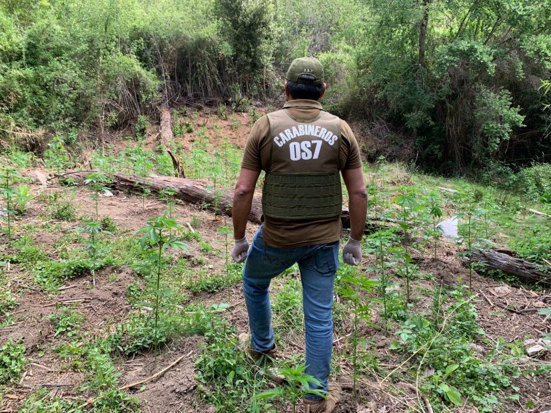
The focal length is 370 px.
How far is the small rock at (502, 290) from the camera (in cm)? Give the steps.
Edge pixels: (491, 292), (511, 288)
Actual size ~ 20.9 cm
Size in the image = sqrt((511 - 491)**2 + (292 - 288)**2) = 20 px
Depth = focal length * actual size / size in the image = 370 * 20.9 / 20 = 386.6 cm
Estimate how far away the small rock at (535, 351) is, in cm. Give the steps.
Edge pixels: (526, 353), (546, 348)
Actual size ~ 14.8 cm
Size in the image = sqrt((546 - 526)**2 + (353 - 348)**2) = 21 px
Depth = focal length * actual size / size in the image = 370 * 14.8 / 21 = 260.8 cm
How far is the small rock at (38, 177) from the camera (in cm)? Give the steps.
Edge pixels: (29, 175), (48, 175)
Actual size ~ 31.1 cm
Size in the image = 48 - 29 = 19 px
Depth = focal length * actual size / size in the image = 370 * 31.1 / 19 = 605.6 cm
